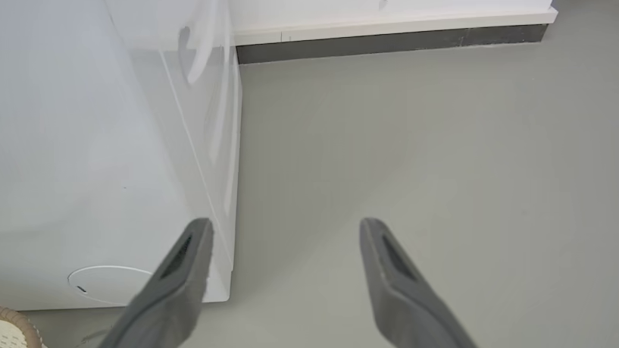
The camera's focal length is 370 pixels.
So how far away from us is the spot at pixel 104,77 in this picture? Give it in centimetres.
20.9
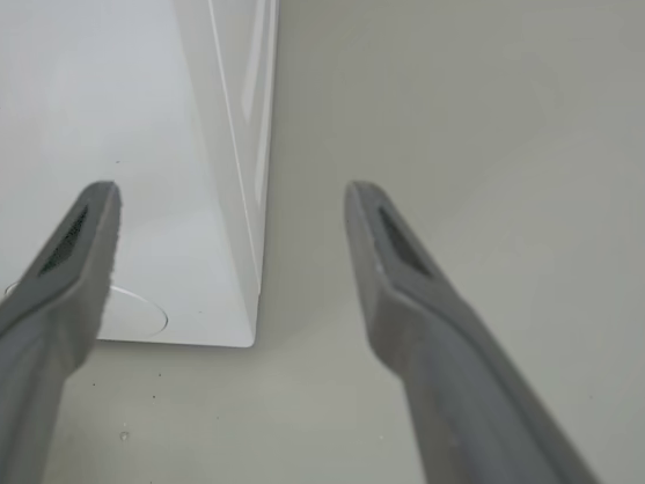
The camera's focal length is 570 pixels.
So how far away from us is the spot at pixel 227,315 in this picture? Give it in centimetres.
39.8
